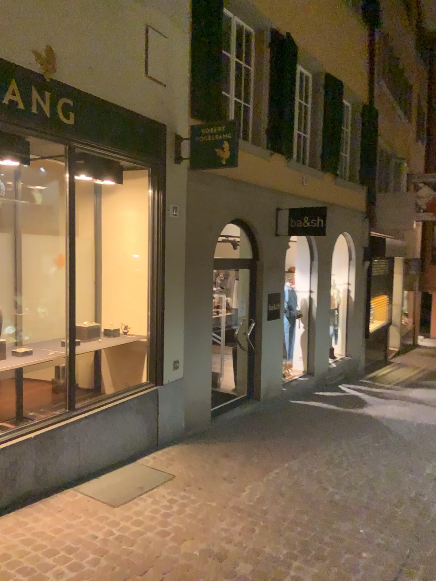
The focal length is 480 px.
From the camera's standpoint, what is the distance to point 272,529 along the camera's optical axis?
3.42 m

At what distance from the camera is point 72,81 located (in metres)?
3.81

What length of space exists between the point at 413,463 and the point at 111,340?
3321 millimetres

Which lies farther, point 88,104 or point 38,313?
point 38,313

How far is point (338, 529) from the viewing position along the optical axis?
11.5 feet

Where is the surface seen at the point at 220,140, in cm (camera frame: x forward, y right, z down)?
(484, 3, -144)

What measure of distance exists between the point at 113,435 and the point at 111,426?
9 centimetres

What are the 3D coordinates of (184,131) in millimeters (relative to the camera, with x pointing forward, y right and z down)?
(4988, -343, -1577)

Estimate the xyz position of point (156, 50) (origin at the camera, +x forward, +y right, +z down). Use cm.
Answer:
(472, -59, -229)

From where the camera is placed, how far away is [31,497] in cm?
362

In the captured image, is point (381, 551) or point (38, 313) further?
point (38, 313)

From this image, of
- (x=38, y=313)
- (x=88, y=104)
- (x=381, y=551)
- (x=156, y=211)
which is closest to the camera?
(x=381, y=551)

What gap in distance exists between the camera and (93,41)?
397cm

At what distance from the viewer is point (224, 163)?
16.1 feet

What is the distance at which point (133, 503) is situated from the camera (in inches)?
144

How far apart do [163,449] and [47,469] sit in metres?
1.44

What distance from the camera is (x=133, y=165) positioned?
465 cm

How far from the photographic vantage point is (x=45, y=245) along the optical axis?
461cm

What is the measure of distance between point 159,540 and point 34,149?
2968mm

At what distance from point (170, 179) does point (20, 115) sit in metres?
1.78

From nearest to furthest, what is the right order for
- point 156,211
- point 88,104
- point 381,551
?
point 381,551 < point 88,104 < point 156,211

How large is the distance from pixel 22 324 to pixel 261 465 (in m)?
2.60

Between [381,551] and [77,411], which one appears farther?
[77,411]
